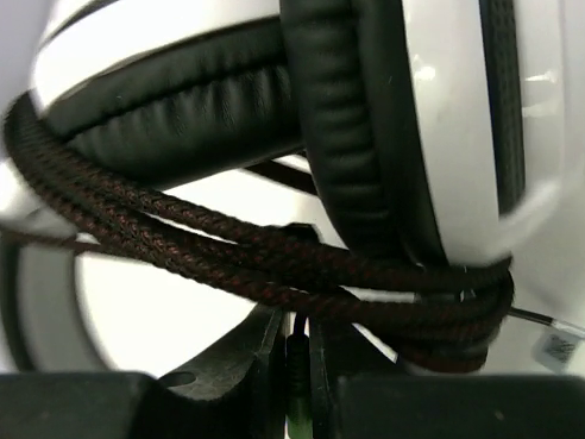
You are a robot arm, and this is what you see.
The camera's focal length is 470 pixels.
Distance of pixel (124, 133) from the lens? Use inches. around 3.7 inches
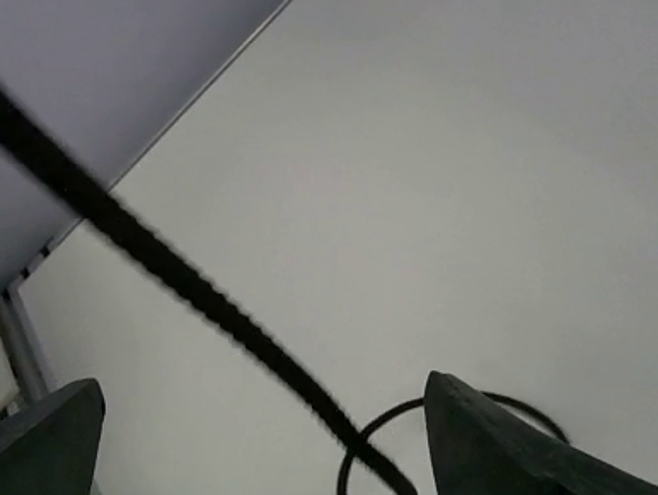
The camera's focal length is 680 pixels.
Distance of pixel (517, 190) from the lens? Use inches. around 15.7 inches
